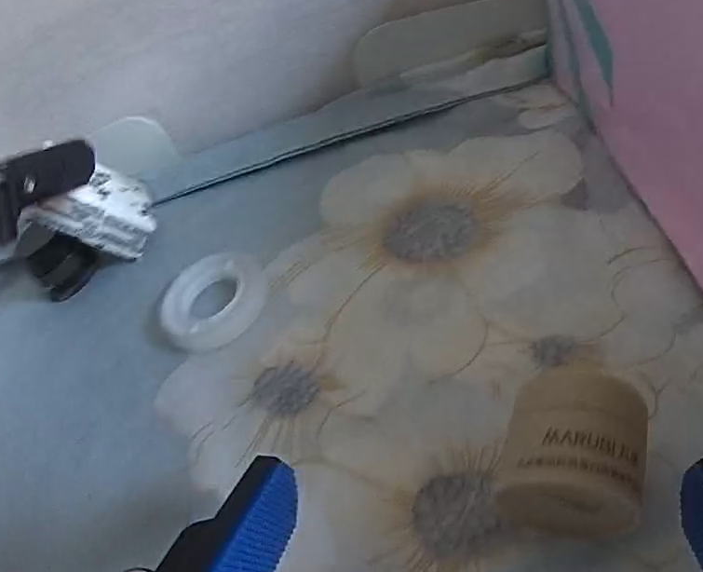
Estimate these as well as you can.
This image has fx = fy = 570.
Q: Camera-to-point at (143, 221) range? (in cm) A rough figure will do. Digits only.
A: 24
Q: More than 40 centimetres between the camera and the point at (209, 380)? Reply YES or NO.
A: NO
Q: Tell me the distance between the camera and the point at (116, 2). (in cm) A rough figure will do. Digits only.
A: 22
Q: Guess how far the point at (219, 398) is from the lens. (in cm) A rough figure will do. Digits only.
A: 18
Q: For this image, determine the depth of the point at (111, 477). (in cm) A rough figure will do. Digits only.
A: 17
